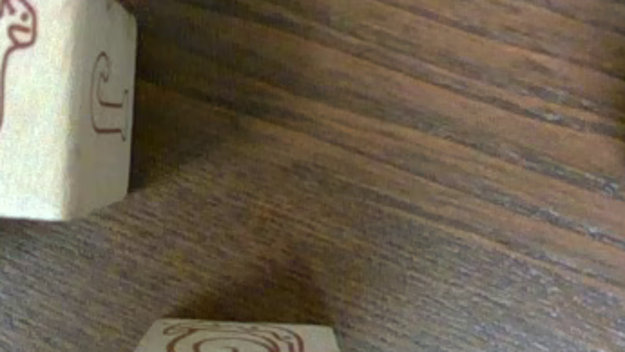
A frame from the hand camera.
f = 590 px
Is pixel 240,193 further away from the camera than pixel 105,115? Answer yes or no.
Yes
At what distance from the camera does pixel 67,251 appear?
Approximately 0.099 m.
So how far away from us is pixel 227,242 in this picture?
Around 0.100 m.
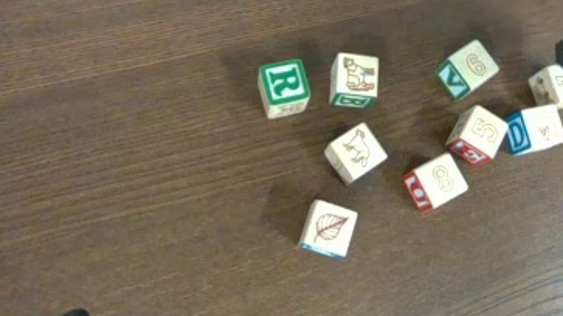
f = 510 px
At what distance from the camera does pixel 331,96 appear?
Approximately 0.366 m.
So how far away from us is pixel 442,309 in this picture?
Around 0.355 m.
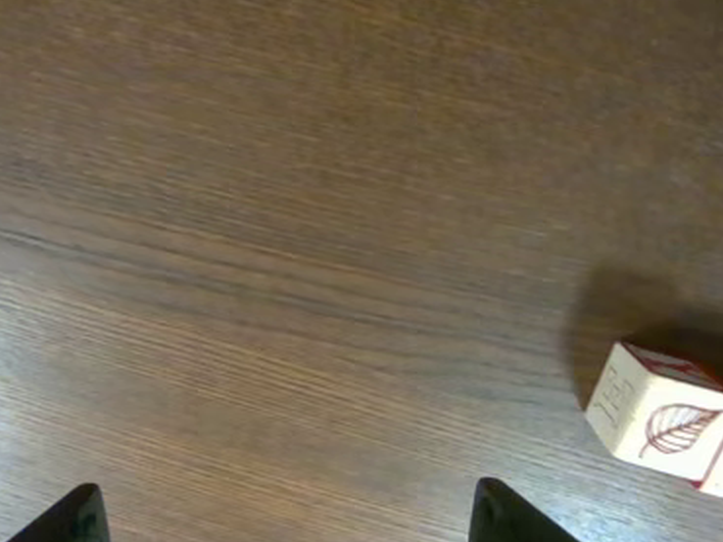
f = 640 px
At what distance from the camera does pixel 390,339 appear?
Approximately 0.234 m.
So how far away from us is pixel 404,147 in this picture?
Around 0.217 m.
